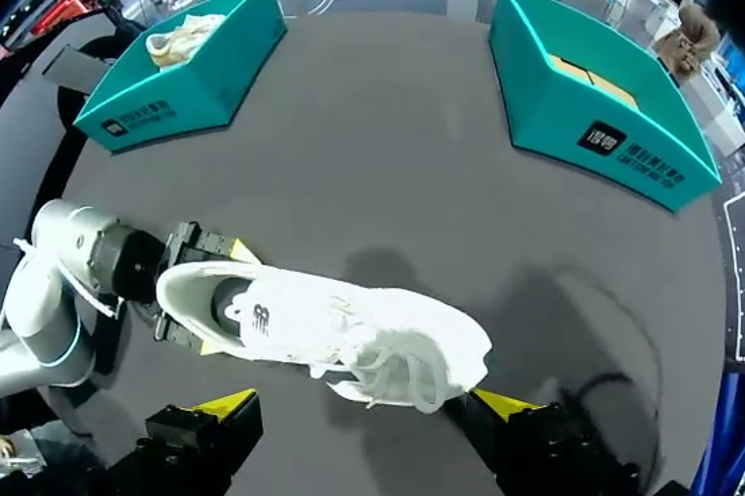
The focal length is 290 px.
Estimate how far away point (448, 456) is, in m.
0.26
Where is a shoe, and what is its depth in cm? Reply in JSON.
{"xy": [413, 352], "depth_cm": 20.9}
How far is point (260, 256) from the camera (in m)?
0.31
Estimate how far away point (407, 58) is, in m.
0.34
